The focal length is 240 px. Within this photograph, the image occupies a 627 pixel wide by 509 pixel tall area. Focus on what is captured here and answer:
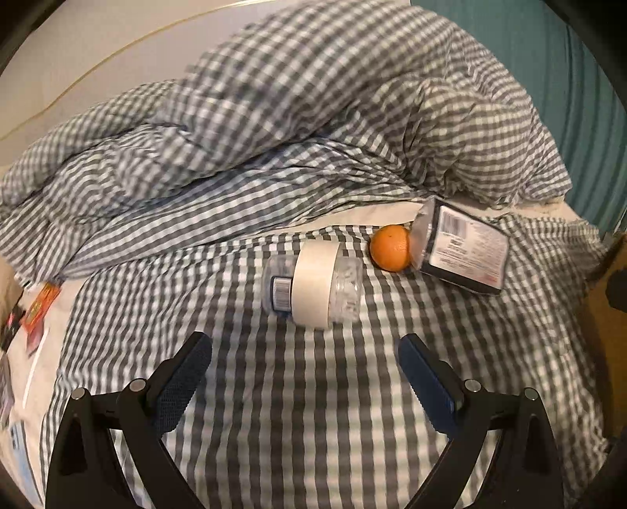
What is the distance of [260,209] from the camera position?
324mm

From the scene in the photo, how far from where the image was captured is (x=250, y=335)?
0.232 metres

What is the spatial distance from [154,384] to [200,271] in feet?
0.811

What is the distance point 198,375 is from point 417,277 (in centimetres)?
25.1

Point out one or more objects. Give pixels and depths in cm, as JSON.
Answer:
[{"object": "white label", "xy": [461, 251], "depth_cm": 21.4}, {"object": "bunched checked duvet", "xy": [294, 118], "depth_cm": 23.7}]

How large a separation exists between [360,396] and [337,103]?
30.8 cm

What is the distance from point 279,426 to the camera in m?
0.168

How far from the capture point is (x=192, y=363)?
0.292 ft

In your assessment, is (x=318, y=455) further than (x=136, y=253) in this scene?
No

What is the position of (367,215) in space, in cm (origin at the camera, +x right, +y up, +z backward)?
(9.6, 8.0, -35.6)

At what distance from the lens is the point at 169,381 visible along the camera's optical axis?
70 mm

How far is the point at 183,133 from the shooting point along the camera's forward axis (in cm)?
22.1

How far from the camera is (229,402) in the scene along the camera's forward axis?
18.5cm

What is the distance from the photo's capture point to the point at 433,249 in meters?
0.222

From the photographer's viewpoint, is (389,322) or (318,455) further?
(389,322)

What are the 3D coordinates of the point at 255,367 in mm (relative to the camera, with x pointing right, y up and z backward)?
(-46, -93, -209)

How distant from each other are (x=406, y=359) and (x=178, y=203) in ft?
1.112

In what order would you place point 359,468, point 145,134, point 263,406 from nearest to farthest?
point 359,468 → point 263,406 → point 145,134
